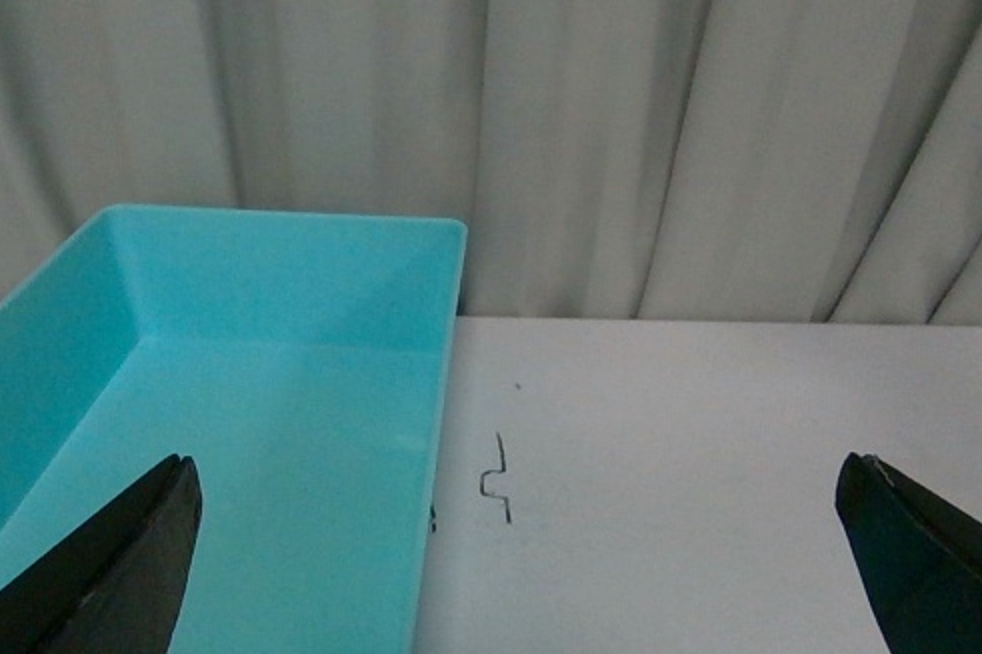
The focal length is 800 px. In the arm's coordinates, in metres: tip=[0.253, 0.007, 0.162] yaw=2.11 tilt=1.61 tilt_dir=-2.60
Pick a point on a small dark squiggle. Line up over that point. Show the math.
Small dark squiggle: at (497, 481)
Spot straight below the gripper: below the picture
Error right in the picture ≈ 0.032 m
Error up in the picture ≈ 0.270 m
Picture right, in the arm's axes = (cos(yaw), sin(yaw)) = (cos(2.11), sin(2.11)) = (-0.513, 0.858)
Picture up, in the arm's axes = (-sin(yaw), cos(yaw)) = (-0.858, -0.513)
Move = error right × picture right + error up × picture up = 0.032 × (-0.513, 0.858) + 0.270 × (-0.858, -0.513) = (-0.248, -0.111) m
New position = tip + move = (0.253, 0.007) + (-0.248, -0.111) = (0.005, -0.104) m
Distance to move = √((-0.248)² + (-0.111)²) = 0.272 m
Lined up already (within 0.02 m)? 0.272 ≥ 0.02, so no
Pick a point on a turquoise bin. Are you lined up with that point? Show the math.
Turquoise bin: at (299, 231)
Spot straight below the gripper: below the picture
Error right in the picture ≈ -0.092 m
Error up in the picture ≈ 0.388 m
Picture right, in the arm's axes = (cos(yaw), sin(yaw)) = (cos(2.11), sin(2.11)) = (-0.513, 0.858)
Picture up, in the arm's axes = (-sin(yaw), cos(yaw)) = (-0.858, -0.513)
Move = error right × picture right + error up × picture up = -0.092 × (-0.513, 0.858) + 0.388 × (-0.858, -0.513) = (-0.286, -0.278) m
New position = tip + move = (0.253, 0.007) + (-0.286, -0.278) = (-0.033, -0.271) m
Distance to move = √((-0.286)² + (-0.278)²) = 0.399 m
Lined up (within 0.02 m)? 0.399 ≥ 0.02, so no
